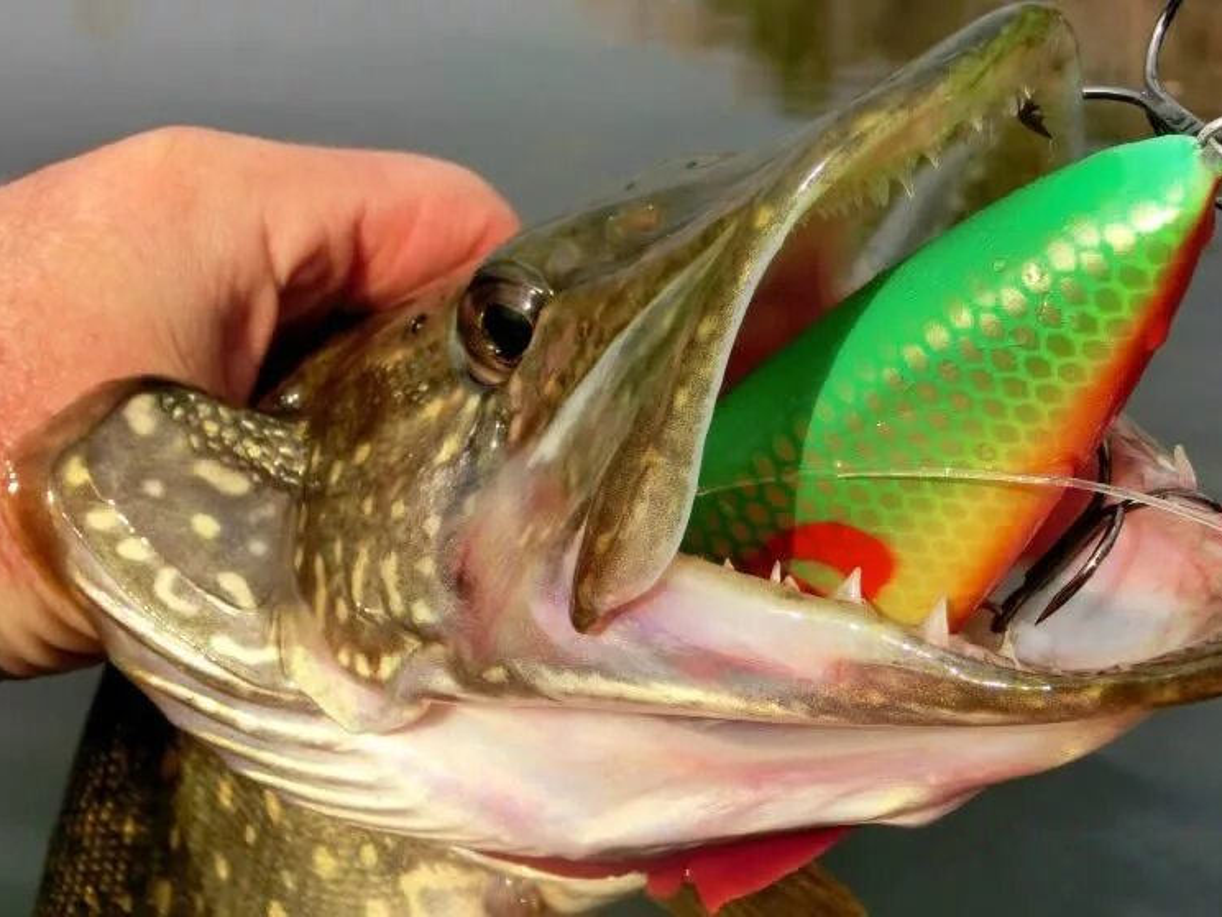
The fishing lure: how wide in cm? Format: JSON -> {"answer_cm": 4.4}
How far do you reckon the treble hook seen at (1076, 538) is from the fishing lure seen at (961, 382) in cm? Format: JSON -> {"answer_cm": 4.0}
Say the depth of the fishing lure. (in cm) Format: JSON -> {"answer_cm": 36.6}
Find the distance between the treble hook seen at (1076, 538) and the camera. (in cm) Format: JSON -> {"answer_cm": 38.8}
